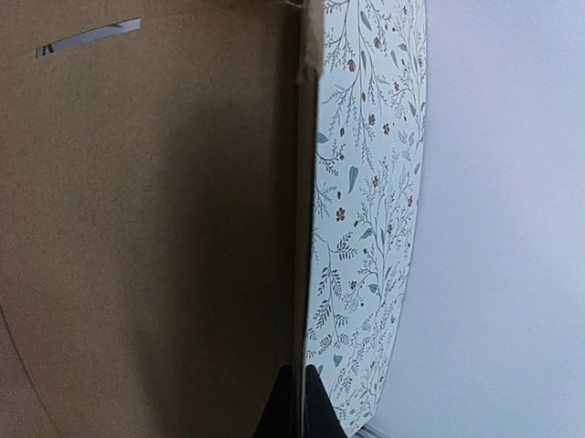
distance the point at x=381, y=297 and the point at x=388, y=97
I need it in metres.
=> ~0.303 metres
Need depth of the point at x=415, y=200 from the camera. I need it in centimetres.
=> Roughly 50.3 centimetres.
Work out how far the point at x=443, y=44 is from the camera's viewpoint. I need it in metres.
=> Around 0.442 metres.
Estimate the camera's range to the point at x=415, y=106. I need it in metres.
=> Looks like 0.451 metres.
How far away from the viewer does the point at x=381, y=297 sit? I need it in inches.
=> That's 18.7 inches.
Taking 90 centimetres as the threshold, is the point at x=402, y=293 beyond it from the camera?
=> no
